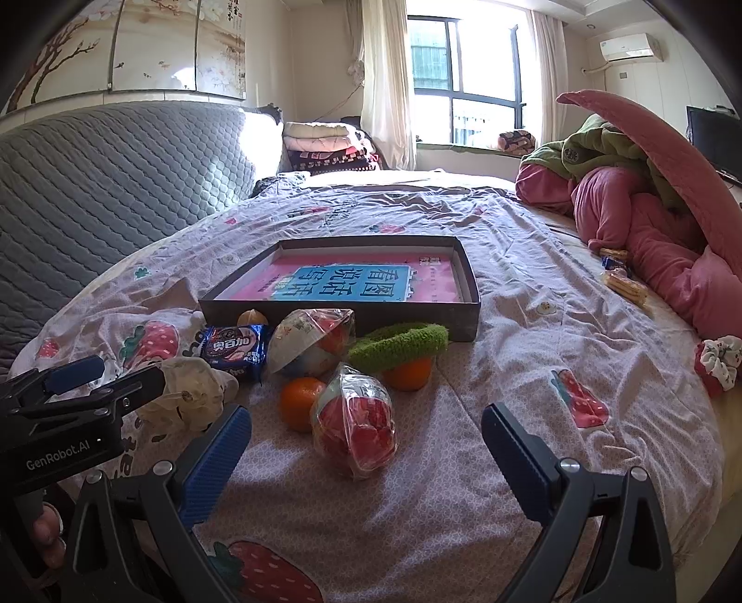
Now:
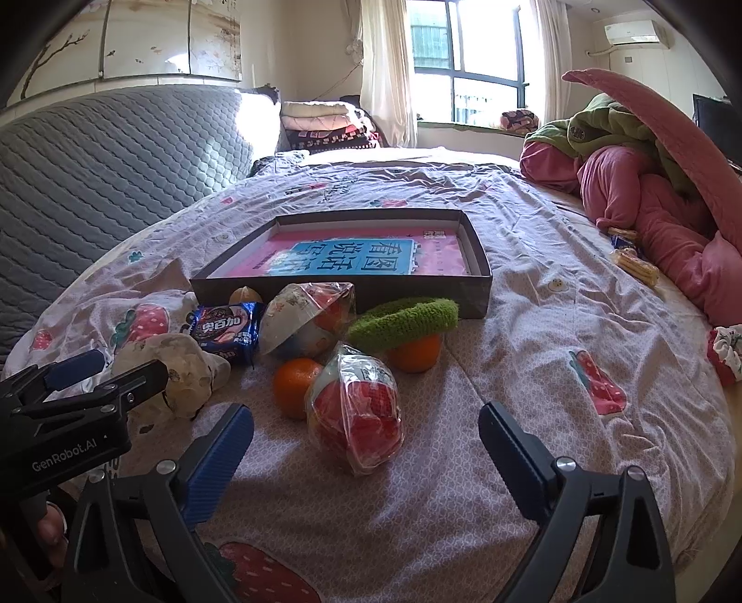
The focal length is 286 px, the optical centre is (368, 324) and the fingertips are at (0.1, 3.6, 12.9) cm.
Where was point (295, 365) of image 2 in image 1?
[301, 383]
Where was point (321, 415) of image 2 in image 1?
[325, 426]
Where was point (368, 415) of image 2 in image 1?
[366, 425]
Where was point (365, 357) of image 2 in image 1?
[364, 377]
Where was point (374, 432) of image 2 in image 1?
[371, 441]
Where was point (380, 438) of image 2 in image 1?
[376, 446]
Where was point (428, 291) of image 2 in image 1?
[421, 317]
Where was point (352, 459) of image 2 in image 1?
[352, 463]
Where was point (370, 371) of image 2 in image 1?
[368, 389]
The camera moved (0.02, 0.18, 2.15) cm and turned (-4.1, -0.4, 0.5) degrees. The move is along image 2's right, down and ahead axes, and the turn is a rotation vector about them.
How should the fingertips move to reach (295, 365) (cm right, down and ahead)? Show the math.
Same point in image 1: (301, 383)
Lens distortion: small
Without the rotation = (301, 383) rotated by (4.1, 0.4, -0.5) degrees = (304, 362)
Disparity in x = 304 - 295 = 9 px, too small to triangulate
Estimated depth ≈ 17.4 cm
Right of the camera ≈ -4.6 cm
Down from the camera ≈ 2.6 cm
From the fingertips = (right, down, depth) - fingertips = (-4.6, 2.6, 17.4) - (0.1, 3.6, 12.9) = (-4.7, -1.0, 4.5) cm
Would closing now pinch that exact spot? no
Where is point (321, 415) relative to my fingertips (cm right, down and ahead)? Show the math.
Same point in image 1: (325, 426)
Lens distortion: too large to triangulate
Estimated depth ≈ 12.2 cm
Right of the camera ≈ -2.1 cm
Down from the camera ≈ 4.1 cm
From the fingertips = (right, down, depth) - fingertips = (-2.1, 4.1, 12.2) - (0.1, 3.6, 12.9) = (-2.2, 0.5, -0.7) cm
Would closing now pinch that exact spot? maybe
